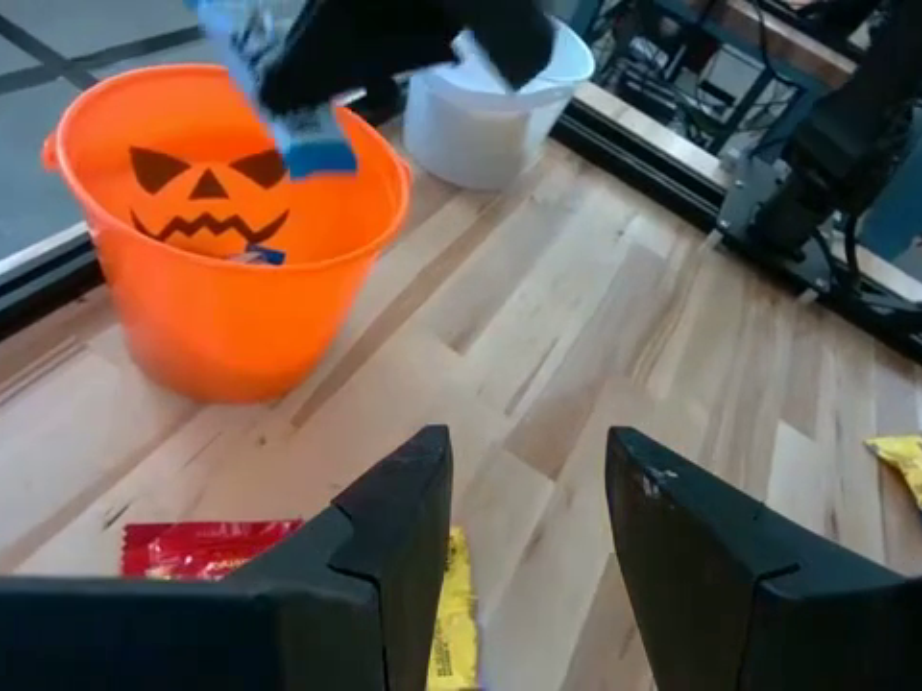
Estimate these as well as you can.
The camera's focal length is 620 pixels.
Quick sanity check: is the red candy packet at pixel (173, 549) closer than 40 cm to the end effector tips?
1) No 2) Yes
2
sideways + vertical offset from gripper axis to the orange bucket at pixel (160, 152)
1) left: 17.5 cm; up: 4.3 cm 2) right: 17.5 cm; down: 4.3 cm 3) left: 17.5 cm; down: 4.3 cm 4) right: 17.5 cm; up: 4.3 cm
1
Still short of the orange bucket after the jaws advance 18 cm straight ahead?
1) No 2) Yes
2
